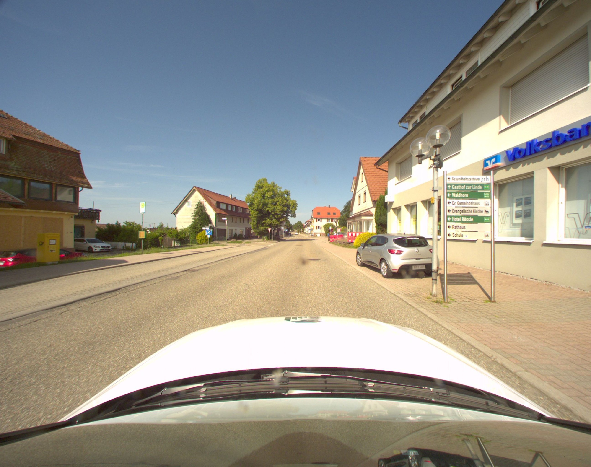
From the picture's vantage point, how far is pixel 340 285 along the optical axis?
6440mm

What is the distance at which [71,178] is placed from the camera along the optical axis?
20.7m

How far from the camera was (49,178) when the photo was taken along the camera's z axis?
18926mm

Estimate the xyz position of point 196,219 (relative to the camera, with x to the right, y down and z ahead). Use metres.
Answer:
(-19.98, -2.39, 42.77)

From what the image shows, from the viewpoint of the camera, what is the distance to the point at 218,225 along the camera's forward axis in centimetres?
4546

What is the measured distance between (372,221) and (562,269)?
711 inches

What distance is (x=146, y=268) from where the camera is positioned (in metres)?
9.74

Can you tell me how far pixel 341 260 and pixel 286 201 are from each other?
3243 cm

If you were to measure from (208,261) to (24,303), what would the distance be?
7.80 m

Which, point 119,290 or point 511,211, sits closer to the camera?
point 119,290

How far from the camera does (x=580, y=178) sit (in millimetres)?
5640

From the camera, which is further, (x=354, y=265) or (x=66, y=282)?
(x=354, y=265)

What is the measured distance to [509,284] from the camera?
19.2 feet

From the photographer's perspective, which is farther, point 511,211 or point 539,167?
point 511,211

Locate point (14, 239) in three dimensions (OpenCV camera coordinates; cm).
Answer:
(-2270, 54, 1759)

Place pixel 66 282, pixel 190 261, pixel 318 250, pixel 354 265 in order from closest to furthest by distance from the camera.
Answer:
pixel 66 282 < pixel 354 265 < pixel 190 261 < pixel 318 250

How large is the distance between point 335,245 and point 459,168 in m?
17.9

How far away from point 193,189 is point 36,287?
42.6 m

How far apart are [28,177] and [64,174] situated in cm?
294

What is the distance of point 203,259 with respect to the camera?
1328 centimetres

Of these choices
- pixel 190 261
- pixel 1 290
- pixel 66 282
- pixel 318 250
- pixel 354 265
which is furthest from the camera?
pixel 318 250

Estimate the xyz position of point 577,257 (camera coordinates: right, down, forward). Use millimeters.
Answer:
(6576, 595, 5227)

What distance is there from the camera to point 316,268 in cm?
959
